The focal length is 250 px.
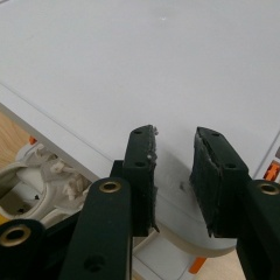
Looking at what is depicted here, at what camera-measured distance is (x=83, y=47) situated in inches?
6.78

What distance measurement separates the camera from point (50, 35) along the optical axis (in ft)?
0.59

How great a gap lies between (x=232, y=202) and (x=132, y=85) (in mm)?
95

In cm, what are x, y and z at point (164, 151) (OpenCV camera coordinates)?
(1.0, 0.5, 10.9)

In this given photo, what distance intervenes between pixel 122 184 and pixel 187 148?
1.89 inches

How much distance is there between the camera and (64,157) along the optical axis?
0.397 ft

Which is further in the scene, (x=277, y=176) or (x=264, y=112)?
(x=264, y=112)

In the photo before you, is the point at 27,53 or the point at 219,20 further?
the point at 219,20

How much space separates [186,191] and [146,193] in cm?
2.7

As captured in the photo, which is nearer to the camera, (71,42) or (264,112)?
(264,112)

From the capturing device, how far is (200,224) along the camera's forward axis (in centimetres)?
8.7

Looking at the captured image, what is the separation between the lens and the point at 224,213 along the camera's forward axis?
2.86 inches

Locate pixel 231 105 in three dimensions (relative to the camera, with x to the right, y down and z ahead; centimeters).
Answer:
(5.0, -1.9, 13.6)

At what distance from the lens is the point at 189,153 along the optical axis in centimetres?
10.7

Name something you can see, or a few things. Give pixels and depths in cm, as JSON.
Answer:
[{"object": "white box lid", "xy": [140, 75], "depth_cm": 15.4}]

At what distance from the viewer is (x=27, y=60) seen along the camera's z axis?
0.16 meters

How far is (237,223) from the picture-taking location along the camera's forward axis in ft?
0.24

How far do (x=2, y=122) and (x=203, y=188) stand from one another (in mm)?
343
